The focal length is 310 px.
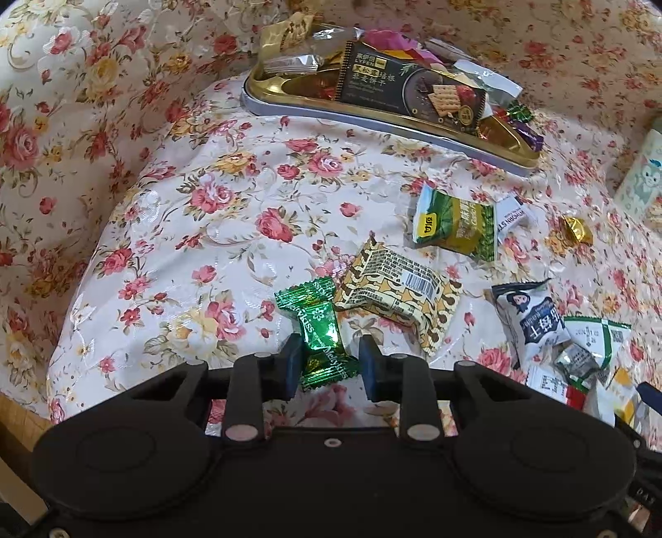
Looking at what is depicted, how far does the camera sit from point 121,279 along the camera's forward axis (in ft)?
0.545

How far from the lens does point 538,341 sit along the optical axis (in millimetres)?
169

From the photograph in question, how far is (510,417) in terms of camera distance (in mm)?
59

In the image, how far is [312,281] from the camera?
187mm

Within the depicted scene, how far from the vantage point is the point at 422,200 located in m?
0.218

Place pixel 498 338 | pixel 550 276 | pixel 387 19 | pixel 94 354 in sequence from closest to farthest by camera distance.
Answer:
pixel 94 354
pixel 498 338
pixel 550 276
pixel 387 19

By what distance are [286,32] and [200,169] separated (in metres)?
0.175

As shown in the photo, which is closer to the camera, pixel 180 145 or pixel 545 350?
pixel 545 350

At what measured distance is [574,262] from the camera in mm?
236

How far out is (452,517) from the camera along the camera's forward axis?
0.037 m

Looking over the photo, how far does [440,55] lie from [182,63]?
0.937 ft

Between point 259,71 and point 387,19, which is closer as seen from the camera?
point 259,71

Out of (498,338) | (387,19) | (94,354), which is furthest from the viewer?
(387,19)

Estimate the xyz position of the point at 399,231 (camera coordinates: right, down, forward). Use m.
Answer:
(0.047, -0.027, 0.219)

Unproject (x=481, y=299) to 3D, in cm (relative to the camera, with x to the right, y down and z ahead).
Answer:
(10.6, 2.1, 20.3)

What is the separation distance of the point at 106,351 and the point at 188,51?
0.257 meters

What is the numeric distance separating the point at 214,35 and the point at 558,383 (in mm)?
422

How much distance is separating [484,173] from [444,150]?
0.045 meters

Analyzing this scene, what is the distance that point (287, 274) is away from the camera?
0.620ft

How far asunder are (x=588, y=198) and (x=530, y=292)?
24.2 cm

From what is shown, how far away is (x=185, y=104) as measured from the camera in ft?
0.833

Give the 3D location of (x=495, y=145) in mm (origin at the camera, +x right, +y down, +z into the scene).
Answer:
(152, -118, 246)

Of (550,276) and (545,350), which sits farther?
(550,276)
